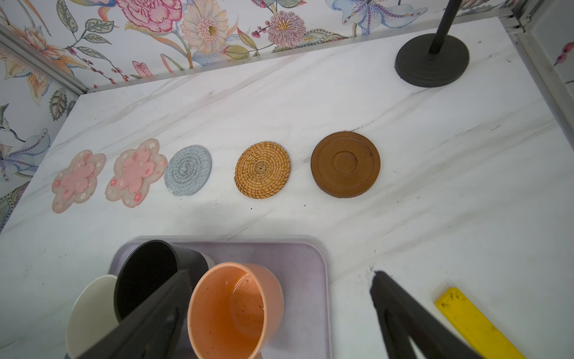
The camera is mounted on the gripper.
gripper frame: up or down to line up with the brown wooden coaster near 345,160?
down

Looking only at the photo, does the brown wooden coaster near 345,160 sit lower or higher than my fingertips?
higher

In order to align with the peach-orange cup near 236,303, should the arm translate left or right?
left

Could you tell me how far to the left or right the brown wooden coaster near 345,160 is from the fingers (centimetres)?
right by 10.6

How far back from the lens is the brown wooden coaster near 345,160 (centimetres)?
33.3

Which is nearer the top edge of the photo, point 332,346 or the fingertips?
the fingertips

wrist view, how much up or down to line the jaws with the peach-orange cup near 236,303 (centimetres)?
down by 19.6

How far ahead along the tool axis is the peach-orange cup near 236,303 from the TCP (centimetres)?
11.4

